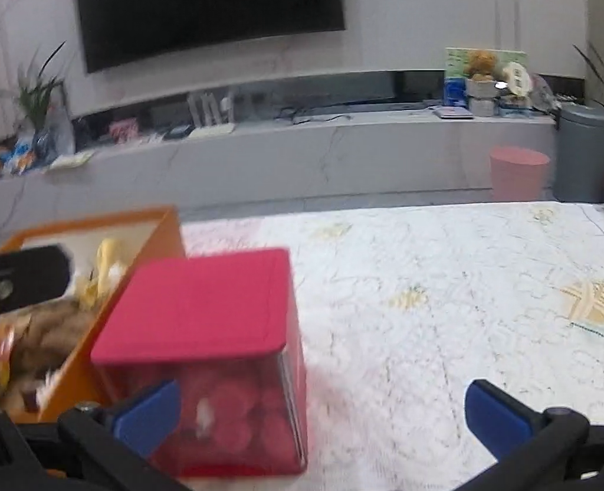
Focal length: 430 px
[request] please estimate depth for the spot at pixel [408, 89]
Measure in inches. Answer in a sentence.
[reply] The spot at pixel [408, 89] sits 71.5 in from the camera.
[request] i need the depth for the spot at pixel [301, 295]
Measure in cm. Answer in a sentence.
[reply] The distance between the lens and the spot at pixel [301, 295] is 46.8 cm.
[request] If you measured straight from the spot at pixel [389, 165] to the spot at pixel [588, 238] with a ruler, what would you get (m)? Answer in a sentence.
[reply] A string stretched from the spot at pixel [389, 165] to the spot at pixel [588, 238] would measure 1.231 m.
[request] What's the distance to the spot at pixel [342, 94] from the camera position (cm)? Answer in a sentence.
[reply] From the viewpoint of this photo, the spot at pixel [342, 94] is 184.7 cm away.
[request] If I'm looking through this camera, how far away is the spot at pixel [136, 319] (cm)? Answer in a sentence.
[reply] Seen from the camera, the spot at pixel [136, 319] lies at a depth of 26.6 cm.
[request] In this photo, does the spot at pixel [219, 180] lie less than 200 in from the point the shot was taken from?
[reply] yes
